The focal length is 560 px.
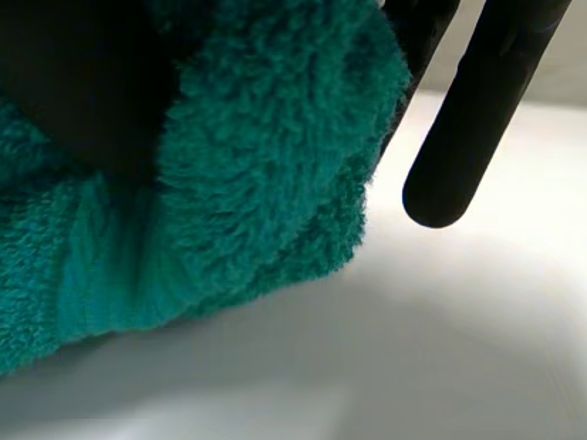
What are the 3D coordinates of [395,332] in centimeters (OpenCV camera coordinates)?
(3.1, 3.5, 17.4)

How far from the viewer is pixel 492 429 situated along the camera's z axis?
13.8cm

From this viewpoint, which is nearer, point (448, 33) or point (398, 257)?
point (398, 257)

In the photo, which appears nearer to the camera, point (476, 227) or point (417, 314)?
point (417, 314)

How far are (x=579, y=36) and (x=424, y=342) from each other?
47.5 centimetres

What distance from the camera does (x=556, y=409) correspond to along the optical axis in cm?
14.6

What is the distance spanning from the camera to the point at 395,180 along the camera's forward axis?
0.990ft

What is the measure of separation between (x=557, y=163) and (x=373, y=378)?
254 millimetres

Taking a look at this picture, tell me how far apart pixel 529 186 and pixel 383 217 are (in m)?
0.10

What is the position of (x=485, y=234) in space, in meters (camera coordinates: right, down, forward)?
(0.081, 0.006, 0.242)

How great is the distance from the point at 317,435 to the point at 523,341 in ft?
0.24

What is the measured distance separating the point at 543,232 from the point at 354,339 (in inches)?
4.84

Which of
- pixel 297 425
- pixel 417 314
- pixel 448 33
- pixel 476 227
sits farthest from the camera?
pixel 448 33

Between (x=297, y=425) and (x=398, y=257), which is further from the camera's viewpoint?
(x=398, y=257)

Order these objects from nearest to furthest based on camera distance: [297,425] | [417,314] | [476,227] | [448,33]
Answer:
[297,425], [417,314], [476,227], [448,33]

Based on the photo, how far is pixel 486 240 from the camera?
238mm

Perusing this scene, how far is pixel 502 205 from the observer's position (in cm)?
27.5

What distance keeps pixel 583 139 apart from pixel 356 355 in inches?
13.23

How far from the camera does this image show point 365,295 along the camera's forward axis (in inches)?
7.59

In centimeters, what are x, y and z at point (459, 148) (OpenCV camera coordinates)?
(3.8, -1.7, 13.0)

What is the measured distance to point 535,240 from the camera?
0.787 ft

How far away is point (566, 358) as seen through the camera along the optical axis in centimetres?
16.5

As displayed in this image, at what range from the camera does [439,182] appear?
0.13 meters
